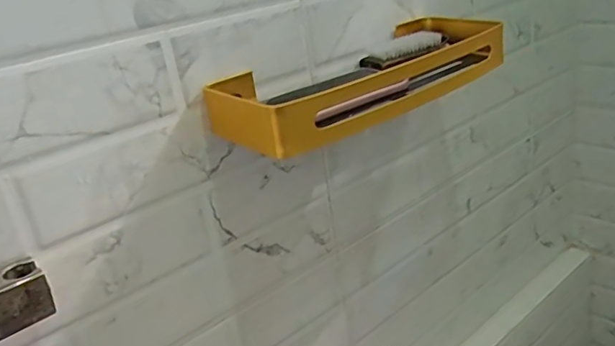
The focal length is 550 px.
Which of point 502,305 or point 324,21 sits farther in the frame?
point 502,305

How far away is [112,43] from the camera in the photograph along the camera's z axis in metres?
0.446

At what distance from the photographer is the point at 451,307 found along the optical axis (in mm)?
838

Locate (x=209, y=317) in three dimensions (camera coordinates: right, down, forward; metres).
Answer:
(-0.099, 0.146, 0.570)

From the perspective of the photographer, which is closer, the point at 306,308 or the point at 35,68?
the point at 35,68

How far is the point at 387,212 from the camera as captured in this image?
0.708 m

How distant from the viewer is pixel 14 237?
43.6 centimetres

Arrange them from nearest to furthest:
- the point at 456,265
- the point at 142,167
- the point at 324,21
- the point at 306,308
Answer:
the point at 142,167
the point at 324,21
the point at 306,308
the point at 456,265

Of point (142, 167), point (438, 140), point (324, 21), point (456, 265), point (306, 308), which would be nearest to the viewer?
point (142, 167)

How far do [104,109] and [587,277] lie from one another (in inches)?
39.08

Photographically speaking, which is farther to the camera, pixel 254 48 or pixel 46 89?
pixel 254 48

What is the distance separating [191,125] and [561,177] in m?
0.793

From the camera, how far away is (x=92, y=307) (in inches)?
19.39

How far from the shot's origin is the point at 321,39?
22.55 inches

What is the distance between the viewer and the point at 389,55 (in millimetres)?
590

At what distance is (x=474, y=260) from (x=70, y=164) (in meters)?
0.639

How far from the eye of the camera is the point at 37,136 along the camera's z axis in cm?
43.1

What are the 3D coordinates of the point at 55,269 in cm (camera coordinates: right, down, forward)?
(-20.6, 7.8, 46.5)

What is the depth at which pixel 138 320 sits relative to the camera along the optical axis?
1.710 ft

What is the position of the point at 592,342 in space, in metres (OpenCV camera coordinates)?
(0.590, 0.349, 1.137)

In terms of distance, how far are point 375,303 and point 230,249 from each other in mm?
250

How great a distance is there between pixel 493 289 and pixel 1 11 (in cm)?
79.7

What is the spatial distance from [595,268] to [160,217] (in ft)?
2.933
